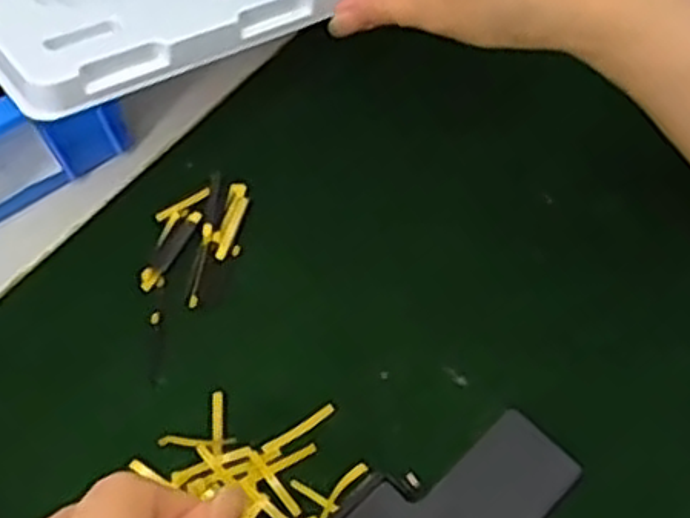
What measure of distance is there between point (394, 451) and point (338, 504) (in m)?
0.028

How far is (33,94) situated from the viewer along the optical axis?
1.149 feet

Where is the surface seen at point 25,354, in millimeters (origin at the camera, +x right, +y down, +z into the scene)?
(-126, 38, 384)

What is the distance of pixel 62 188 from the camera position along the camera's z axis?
0.421 metres

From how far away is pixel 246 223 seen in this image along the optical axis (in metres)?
0.405

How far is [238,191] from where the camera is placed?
413 mm

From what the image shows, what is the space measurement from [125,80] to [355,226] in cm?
11.2

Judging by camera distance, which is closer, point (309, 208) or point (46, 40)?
point (46, 40)

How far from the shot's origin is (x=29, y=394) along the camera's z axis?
373 millimetres

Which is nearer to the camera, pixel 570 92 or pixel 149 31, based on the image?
pixel 149 31

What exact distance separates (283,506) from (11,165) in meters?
0.184

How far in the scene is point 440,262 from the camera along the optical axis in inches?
15.17

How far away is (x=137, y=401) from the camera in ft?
1.204

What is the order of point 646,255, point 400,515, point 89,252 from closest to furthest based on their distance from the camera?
point 400,515
point 646,255
point 89,252

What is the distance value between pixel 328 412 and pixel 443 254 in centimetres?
8.5

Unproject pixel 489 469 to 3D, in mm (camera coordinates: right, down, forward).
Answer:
(53, 77, 333)

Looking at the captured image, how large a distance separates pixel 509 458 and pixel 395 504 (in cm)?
4.5

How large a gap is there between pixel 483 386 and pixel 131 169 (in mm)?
190

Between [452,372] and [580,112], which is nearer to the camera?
[452,372]

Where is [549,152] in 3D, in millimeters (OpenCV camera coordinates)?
(94, -49, 410)

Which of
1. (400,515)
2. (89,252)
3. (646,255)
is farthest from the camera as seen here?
(89,252)

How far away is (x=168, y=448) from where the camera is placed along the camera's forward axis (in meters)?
0.354

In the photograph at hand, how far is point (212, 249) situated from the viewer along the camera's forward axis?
39.8cm
